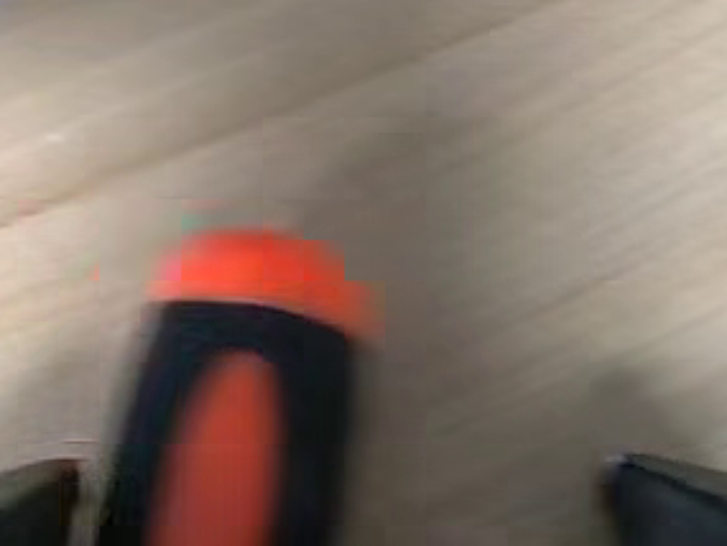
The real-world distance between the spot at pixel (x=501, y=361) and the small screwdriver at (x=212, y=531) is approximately 4.5 centimeters.
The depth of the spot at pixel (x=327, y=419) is 9.8 centimeters.
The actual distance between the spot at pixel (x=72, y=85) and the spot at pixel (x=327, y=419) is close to 6.4 centimeters.
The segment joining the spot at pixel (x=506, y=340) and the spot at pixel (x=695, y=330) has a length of 2.2 centimeters.
